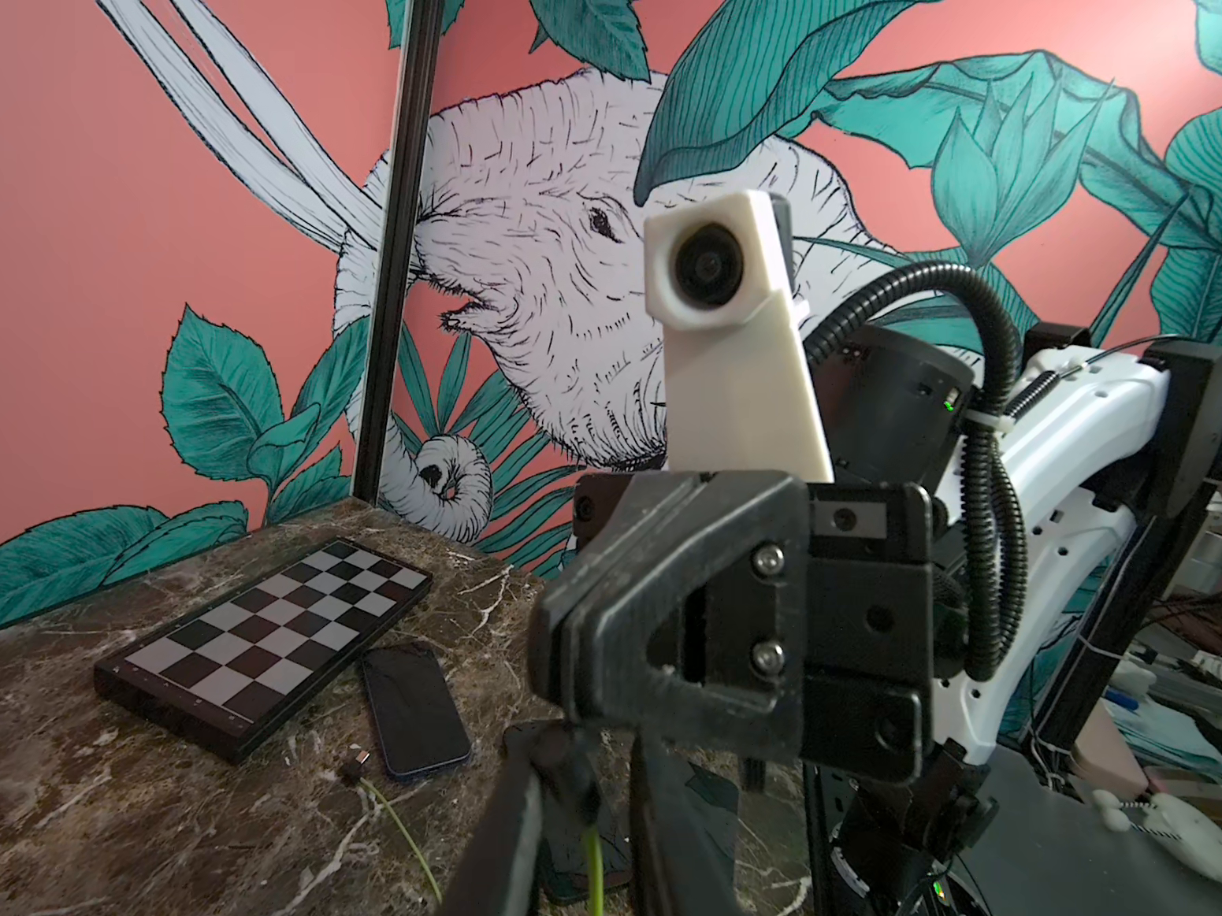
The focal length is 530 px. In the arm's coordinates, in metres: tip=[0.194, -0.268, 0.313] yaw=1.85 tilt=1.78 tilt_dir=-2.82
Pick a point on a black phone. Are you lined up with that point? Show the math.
Black phone: at (421, 733)
Spot straight below the gripper: (585, 757)
Error right in the picture ≈ -0.083 m
Error up in the picture ≈ 0.314 m
Picture right, in the arm's axes = (cos(yaw), sin(yaw)) = (cos(1.85), sin(1.85)) = (-0.276, 0.961)
Picture up, in the arm's axes = (-sin(yaw), cos(yaw)) = (-0.961, -0.276)
Move = error right · picture right + error up · picture up = -0.083 · (-0.276, 0.961) + 0.314 · (-0.961, -0.276) = (-0.279, -0.166) m
Goal = tip + move = (0.194, -0.268) + (-0.279, -0.166) = (-0.085, -0.434) m
Distance to move = √((-0.279)² + (-0.166)²) = 0.325 m
Lined up (within 0.02 m)? 0.325 ≥ 0.02, so no
